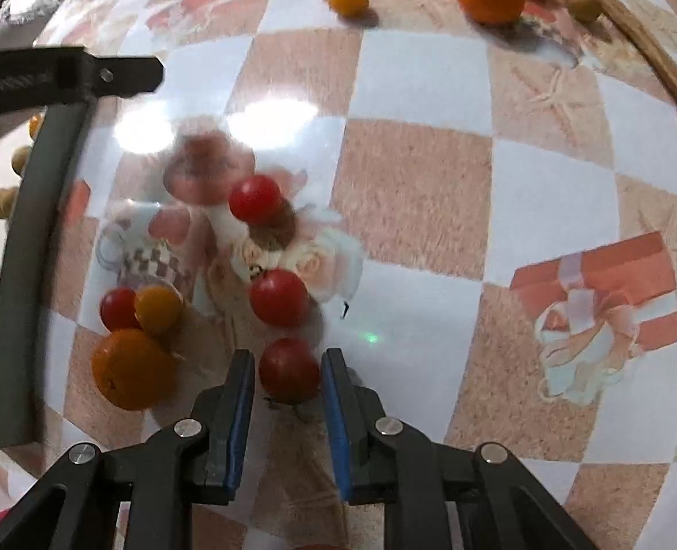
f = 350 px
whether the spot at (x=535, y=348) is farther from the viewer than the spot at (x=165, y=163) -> No.
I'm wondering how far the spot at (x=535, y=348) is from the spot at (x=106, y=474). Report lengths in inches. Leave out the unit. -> 5.6
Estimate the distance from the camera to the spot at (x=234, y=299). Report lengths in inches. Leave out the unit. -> 5.6
